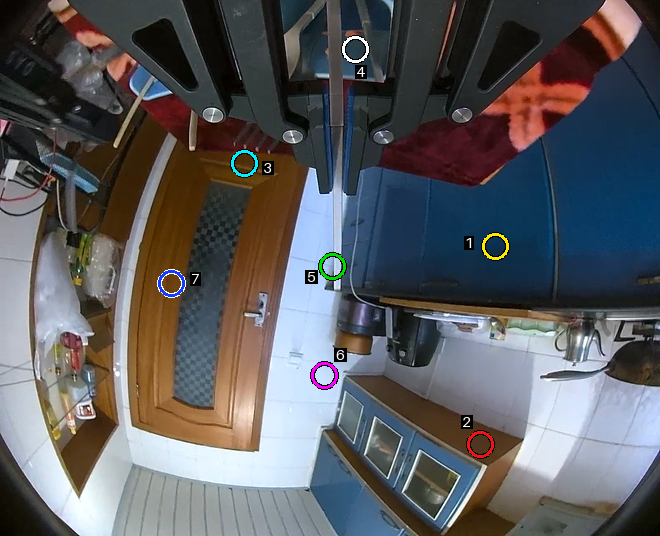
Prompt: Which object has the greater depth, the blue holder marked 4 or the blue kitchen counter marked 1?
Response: The blue kitchen counter

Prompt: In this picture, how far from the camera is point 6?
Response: 57.4 inches

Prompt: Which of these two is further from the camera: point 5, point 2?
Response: Point 5

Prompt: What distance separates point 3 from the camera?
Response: 51.8 inches

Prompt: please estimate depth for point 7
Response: 45.5 inches

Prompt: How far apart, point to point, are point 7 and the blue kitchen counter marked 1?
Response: 56.0 inches

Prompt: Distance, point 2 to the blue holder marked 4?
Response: 44.8 inches

